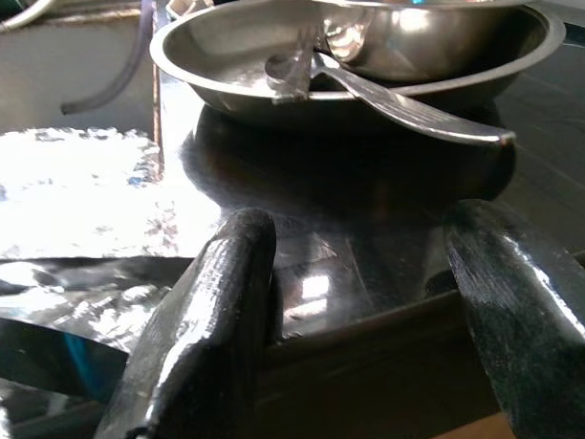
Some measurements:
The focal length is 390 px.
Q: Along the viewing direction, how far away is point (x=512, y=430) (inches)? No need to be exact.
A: 3 in
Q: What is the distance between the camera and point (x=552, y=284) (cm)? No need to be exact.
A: 6 cm
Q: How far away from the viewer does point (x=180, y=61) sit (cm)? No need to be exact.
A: 19 cm
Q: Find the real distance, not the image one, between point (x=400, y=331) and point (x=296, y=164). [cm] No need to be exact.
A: 8 cm
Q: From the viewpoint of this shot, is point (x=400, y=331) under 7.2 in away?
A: Yes
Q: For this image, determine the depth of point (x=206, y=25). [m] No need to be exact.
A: 0.23 m
